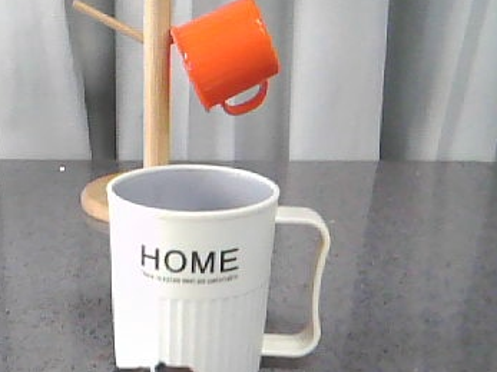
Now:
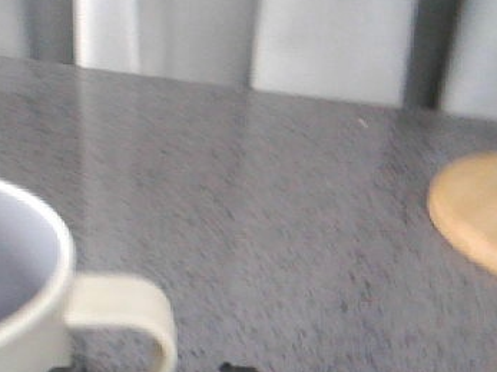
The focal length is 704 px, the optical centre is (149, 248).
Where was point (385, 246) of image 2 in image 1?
[51, 221]
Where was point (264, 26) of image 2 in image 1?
out of view
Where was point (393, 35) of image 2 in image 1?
[75, 115]
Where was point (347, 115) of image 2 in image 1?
[54, 167]
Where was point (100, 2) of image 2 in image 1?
out of view
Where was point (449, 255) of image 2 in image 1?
[87, 221]
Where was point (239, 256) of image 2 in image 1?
out of view
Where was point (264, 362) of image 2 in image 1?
out of view
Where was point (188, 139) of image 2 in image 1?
out of view
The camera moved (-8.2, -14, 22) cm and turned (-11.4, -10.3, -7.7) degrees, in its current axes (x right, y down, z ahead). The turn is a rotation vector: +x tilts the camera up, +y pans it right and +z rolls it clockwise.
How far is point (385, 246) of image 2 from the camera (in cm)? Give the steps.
Same point in image 1: (51, 221)
Lens distortion: small
Corrected for the turn = (51, 221) rotated by (11.4, 10.3, 7.7) degrees = (191, 74)
Disparity in x = 191 − 385 = -194 px
Pixels from centre = 191 − 149 = 42 px
Depth = (focal length × move right − pixels from centre × move ahead) ÷ disparity = (704 × (-8.2) − 42 × 22) ÷ (-194) = (-5772.8 − 924) ÷ (-194) = -6696.8 ÷ (-194) = 34.5 cm
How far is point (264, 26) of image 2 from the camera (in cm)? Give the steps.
Same point in image 1: out of view, so can't triangulate
Depth by eye ≈ 50.1 cm
